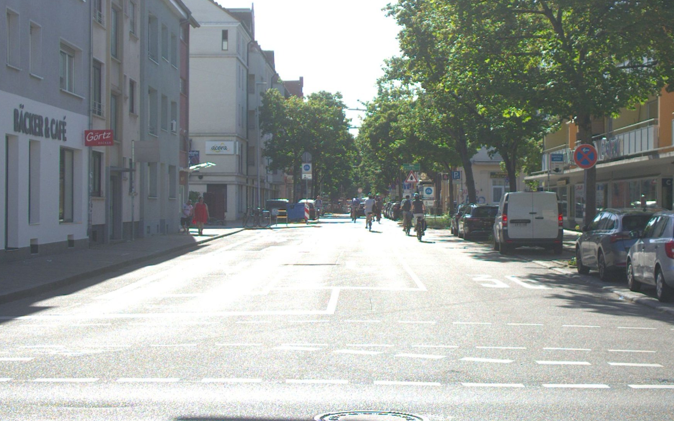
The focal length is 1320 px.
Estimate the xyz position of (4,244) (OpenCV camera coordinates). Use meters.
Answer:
(-7.28, 0.73, 28.81)

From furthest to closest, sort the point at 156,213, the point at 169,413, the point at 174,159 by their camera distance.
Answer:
the point at 174,159 → the point at 156,213 → the point at 169,413

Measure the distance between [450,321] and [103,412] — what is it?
28.0 ft

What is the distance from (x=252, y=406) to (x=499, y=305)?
11.1 metres

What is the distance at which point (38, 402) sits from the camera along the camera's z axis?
9769 mm

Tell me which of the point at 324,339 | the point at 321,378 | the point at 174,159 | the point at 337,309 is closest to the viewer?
the point at 321,378

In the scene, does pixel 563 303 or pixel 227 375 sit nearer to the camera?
pixel 227 375

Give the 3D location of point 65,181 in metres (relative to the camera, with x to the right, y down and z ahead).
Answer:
(-7.13, -0.75, 34.64)

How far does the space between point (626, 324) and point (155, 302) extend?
759 centimetres

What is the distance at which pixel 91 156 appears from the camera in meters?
38.3

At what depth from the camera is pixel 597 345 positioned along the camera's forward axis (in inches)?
579

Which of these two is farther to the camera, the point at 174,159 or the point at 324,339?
the point at 174,159

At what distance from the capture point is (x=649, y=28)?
94.3ft

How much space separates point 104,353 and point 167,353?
25.0 inches

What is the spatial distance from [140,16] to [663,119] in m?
22.0

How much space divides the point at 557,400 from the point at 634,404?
0.57 m

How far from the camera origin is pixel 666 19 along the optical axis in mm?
29048

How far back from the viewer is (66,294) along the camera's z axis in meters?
23.9

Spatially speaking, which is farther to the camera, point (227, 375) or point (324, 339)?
point (324, 339)

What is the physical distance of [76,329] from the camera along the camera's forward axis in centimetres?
1655

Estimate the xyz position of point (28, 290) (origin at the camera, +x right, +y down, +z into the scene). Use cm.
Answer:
(-535, 138, 2286)

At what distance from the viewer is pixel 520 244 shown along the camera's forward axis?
131 ft

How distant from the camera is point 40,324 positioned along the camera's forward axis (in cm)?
1730
